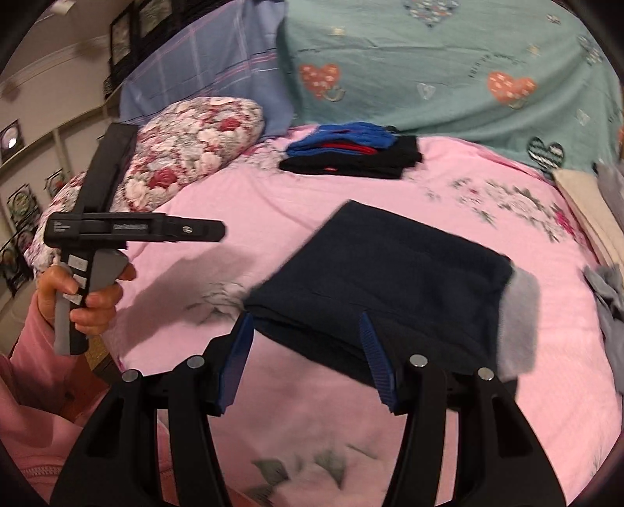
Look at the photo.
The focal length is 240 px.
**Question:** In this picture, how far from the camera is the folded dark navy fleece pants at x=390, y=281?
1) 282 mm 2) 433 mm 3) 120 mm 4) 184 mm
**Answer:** 4

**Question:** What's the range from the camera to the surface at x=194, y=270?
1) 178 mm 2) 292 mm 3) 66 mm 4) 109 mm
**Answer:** 2

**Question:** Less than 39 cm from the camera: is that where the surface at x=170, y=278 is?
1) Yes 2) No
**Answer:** 1

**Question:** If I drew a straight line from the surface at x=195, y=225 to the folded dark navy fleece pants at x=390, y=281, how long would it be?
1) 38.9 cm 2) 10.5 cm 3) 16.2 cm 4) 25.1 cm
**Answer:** 3

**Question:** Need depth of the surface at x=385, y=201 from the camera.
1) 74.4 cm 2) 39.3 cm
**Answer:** 2

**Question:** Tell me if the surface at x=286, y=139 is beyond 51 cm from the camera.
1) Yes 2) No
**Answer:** 1

